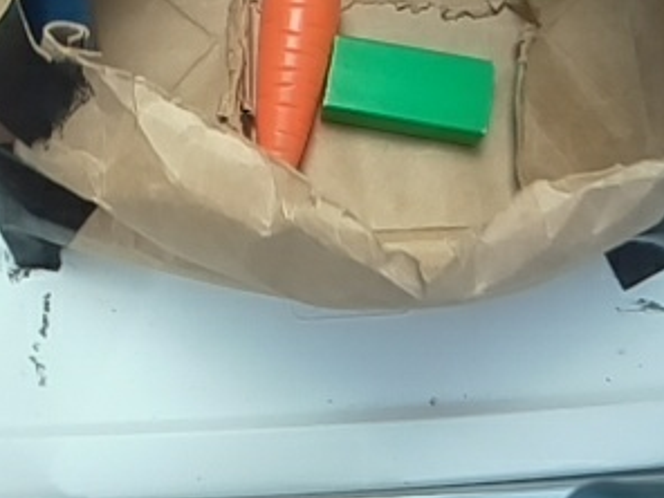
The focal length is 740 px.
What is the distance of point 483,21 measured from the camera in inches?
12.04

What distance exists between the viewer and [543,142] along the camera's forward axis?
297mm

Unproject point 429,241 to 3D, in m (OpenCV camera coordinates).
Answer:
(0.037, -0.003, 0.289)

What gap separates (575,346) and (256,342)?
4.84 inches

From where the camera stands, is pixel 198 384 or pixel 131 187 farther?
pixel 198 384

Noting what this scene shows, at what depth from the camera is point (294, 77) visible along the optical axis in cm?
27.8

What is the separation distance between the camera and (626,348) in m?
0.30

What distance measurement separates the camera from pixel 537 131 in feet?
0.97

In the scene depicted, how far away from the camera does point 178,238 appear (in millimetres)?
185

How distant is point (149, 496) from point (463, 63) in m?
0.20

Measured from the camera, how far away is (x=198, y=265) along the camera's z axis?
0.642 feet

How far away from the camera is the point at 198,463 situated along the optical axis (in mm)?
278

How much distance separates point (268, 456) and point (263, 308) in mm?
57

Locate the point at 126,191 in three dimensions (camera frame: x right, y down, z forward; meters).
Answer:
(-0.050, -0.014, 0.179)

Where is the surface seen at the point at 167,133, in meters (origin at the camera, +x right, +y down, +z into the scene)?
(-0.038, -0.027, 0.170)

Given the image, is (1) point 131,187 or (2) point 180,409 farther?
(2) point 180,409

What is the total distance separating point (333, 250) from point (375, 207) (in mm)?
122

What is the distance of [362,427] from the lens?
0.28 m

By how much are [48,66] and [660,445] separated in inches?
10.13

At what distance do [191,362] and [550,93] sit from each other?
0.573ft

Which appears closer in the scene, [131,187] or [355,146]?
[131,187]
